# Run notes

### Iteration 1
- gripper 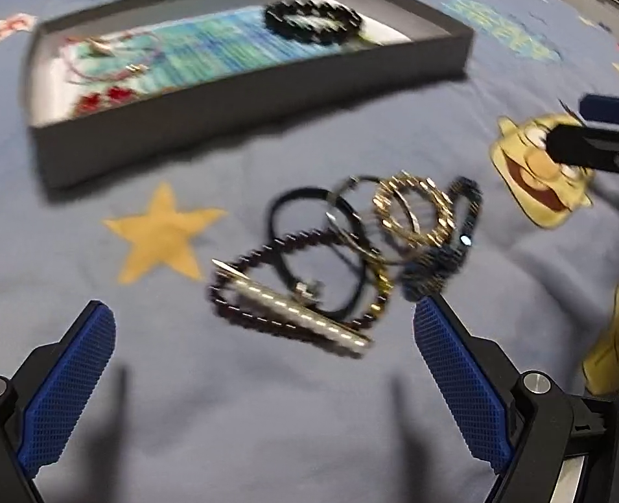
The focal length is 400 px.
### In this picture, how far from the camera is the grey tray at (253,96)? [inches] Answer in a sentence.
The z-distance from the camera to the grey tray at (253,96) is 7.3 inches.

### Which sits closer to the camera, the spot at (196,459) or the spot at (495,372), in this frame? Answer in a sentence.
Of the two, the spot at (196,459) and the spot at (495,372), the one nearest the camera is the spot at (495,372).

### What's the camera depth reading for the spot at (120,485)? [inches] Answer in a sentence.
From the lens, the spot at (120,485) is about 4.3 inches away.

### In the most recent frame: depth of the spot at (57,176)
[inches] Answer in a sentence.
The spot at (57,176) appears at a camera distance of 6.2 inches.

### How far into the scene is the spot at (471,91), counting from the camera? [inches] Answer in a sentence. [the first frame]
In camera coordinates, the spot at (471,91) has a depth of 10.1 inches.


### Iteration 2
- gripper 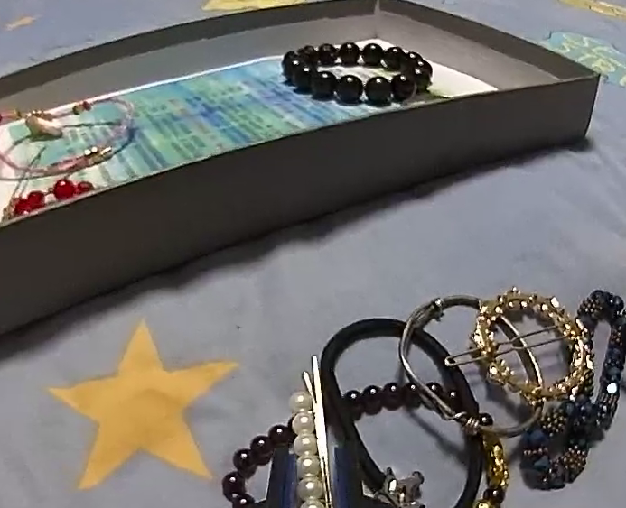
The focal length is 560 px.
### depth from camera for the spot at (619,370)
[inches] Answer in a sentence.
From where the picture was taken, the spot at (619,370) is about 6.2 inches away.

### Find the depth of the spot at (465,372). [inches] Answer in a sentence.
Looking through the camera, the spot at (465,372) is about 6.0 inches away.

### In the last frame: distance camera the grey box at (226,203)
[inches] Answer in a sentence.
Seen from the camera, the grey box at (226,203) lies at a depth of 6.8 inches.


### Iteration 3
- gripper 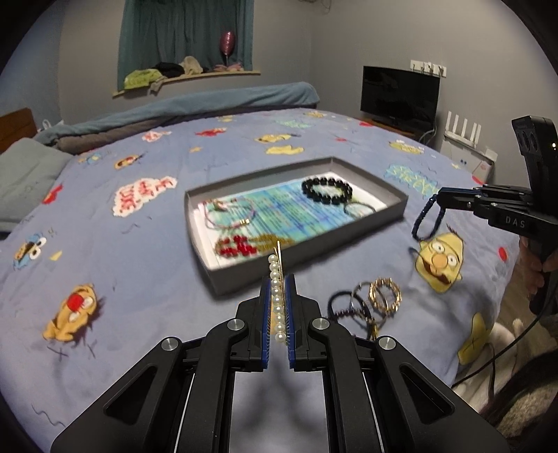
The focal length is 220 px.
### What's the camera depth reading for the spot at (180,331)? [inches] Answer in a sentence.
The distance between the lens and the spot at (180,331) is 6.5 inches.

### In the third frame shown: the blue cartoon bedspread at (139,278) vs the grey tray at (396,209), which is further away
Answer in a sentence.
Out of the blue cartoon bedspread at (139,278) and the grey tray at (396,209), the one further from the camera is the grey tray.

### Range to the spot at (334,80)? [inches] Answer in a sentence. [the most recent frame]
The spot at (334,80) appears at a camera distance of 74.5 inches.

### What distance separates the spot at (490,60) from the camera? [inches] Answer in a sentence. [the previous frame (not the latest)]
The spot at (490,60) appears at a camera distance of 12.3 inches.

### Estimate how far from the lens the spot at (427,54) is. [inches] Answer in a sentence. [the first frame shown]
Measured from the camera, the spot at (427,54) is 9.1 inches away.

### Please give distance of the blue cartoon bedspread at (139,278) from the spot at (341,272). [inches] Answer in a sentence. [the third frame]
The segment joining the blue cartoon bedspread at (139,278) and the spot at (341,272) has a length of 9.3 inches.

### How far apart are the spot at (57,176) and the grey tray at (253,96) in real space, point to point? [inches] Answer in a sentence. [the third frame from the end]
The distance separating the spot at (57,176) and the grey tray at (253,96) is roughly 4.1 inches.

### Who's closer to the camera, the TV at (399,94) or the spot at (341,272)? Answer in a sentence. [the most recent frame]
In the comparison between the TV at (399,94) and the spot at (341,272), the closer to the camera is the spot at (341,272).

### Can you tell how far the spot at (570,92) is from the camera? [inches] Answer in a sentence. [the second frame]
The spot at (570,92) sits 9.3 inches from the camera.

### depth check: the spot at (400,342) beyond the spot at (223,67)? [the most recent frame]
No.

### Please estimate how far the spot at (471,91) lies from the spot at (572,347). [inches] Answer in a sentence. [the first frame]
The actual distance between the spot at (471,91) and the spot at (572,347) is close to 7.4 inches.

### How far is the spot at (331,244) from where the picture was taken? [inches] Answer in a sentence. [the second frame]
The spot at (331,244) has a depth from the camera of 7.4 inches.

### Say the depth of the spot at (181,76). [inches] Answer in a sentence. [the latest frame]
The distance from the camera to the spot at (181,76) is 64.6 inches.

